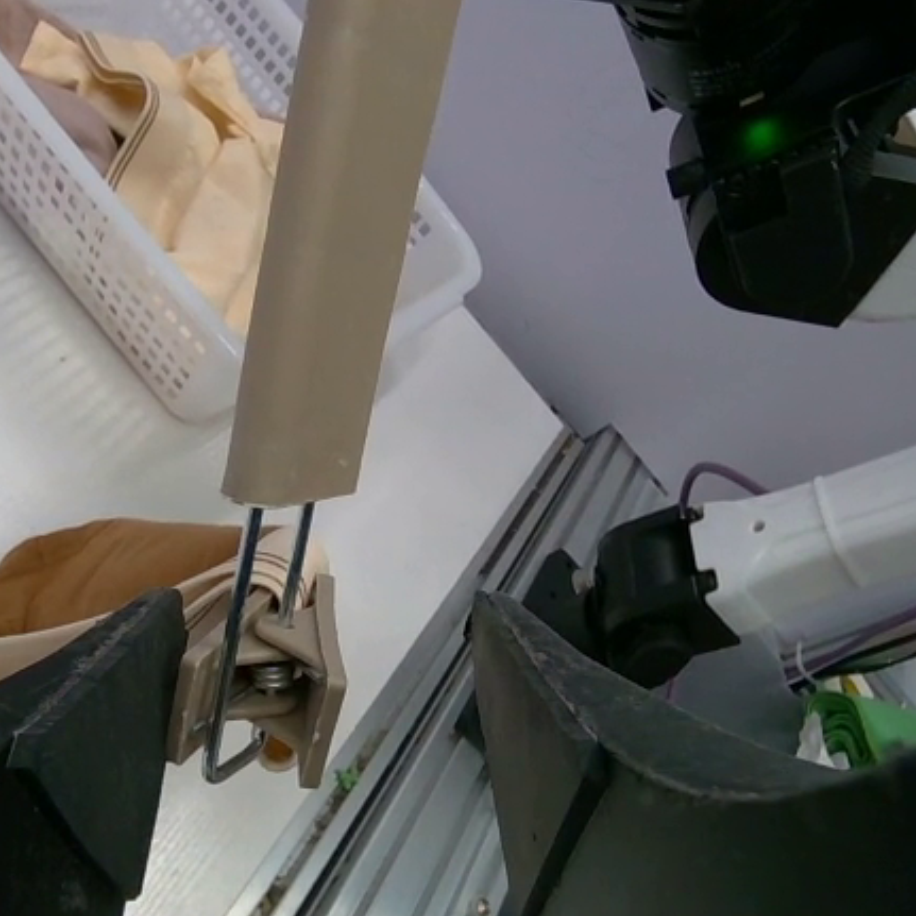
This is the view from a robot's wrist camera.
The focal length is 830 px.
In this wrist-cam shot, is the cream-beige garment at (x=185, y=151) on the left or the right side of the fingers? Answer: left
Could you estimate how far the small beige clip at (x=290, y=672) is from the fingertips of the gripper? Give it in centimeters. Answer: 2 cm
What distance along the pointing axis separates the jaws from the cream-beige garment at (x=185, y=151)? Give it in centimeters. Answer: 41 cm
